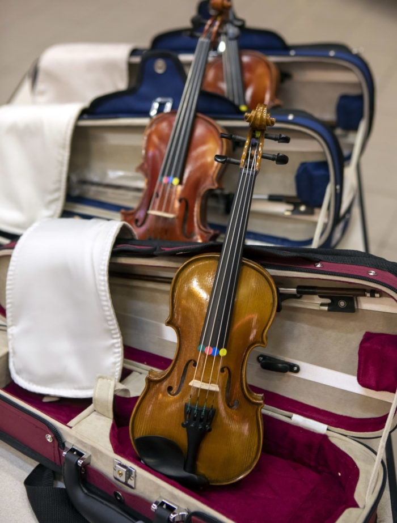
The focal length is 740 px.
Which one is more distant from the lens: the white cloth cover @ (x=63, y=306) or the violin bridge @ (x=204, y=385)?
The white cloth cover is deeper.
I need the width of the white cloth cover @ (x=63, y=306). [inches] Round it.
6 inches, roughly.
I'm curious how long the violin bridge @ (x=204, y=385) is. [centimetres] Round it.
It's 4 centimetres long.
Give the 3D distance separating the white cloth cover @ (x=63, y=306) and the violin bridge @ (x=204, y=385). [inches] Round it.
The distance is about 10 inches.
